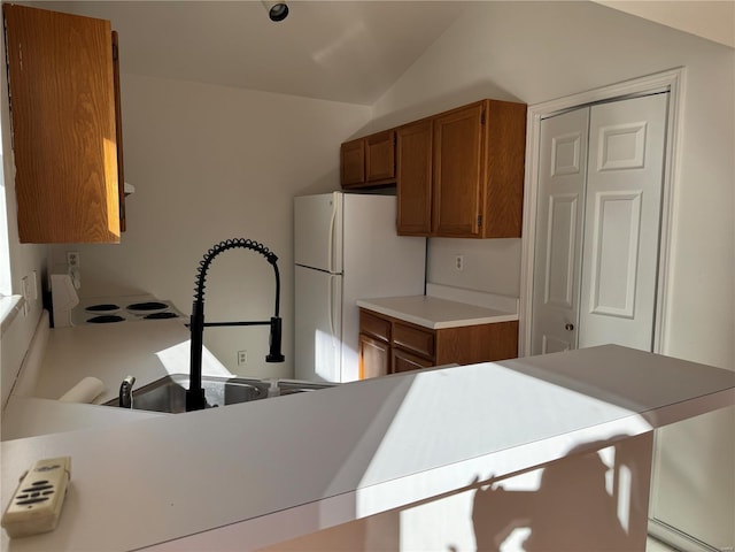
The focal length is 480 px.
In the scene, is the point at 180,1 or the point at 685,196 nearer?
the point at 685,196

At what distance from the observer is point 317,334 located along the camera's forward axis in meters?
3.74

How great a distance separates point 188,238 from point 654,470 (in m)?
3.31

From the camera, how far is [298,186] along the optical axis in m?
4.09

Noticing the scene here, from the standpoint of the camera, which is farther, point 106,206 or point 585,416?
point 106,206

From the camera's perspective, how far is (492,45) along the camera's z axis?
120 inches

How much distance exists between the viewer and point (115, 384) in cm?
159

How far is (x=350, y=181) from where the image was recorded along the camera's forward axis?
13.4ft

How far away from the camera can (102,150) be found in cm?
154

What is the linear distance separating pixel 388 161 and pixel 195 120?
59.2 inches

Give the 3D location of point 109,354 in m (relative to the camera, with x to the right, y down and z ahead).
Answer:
(-1.04, 0.32, 1.94)

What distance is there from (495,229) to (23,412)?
2.39m

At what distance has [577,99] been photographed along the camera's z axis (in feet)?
8.22

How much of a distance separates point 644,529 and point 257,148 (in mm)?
3560

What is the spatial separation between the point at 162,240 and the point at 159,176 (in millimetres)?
477

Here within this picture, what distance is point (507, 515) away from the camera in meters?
0.93

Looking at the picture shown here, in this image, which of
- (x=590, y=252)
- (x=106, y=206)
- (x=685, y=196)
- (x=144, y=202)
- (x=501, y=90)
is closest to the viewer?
(x=106, y=206)

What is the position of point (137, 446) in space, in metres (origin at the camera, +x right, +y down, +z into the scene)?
(-0.32, 0.23, 0.66)

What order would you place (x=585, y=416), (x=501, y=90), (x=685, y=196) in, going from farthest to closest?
(x=501, y=90), (x=685, y=196), (x=585, y=416)

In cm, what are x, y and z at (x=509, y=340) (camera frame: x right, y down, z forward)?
(88, 40, 298)

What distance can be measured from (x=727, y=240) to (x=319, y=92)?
3.09m

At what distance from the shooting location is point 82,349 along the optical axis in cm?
202

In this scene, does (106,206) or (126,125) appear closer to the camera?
(106,206)
